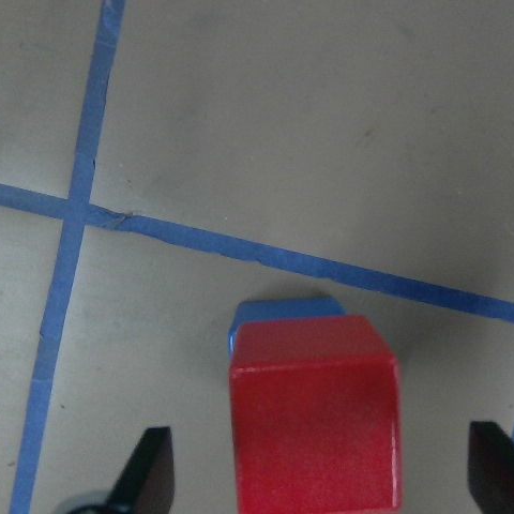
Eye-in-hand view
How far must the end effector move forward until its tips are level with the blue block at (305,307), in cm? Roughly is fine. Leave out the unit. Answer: 6
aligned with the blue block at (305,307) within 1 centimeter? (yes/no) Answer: no
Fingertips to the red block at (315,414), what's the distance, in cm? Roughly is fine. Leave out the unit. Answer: 2
